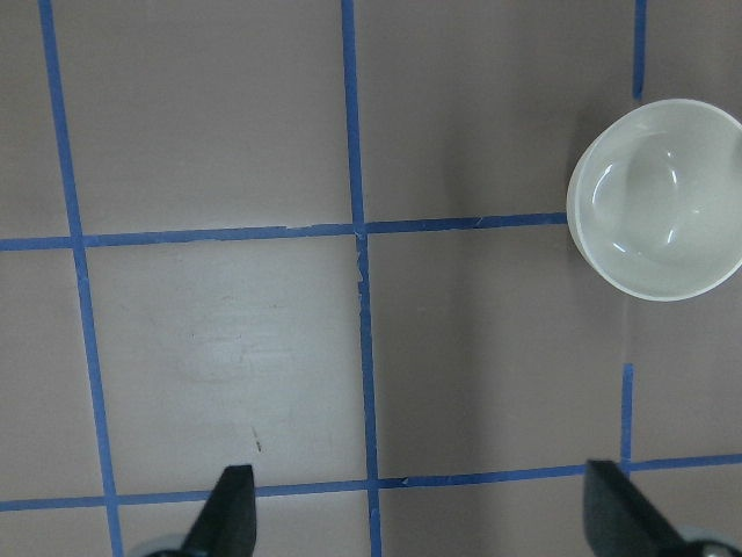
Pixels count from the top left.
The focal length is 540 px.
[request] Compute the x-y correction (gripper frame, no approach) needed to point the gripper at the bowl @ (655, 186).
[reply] It's 9.1 in to the right and 4.1 in up in the gripper's frame.
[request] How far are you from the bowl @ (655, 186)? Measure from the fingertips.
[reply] 16.2 in from the fingertips.
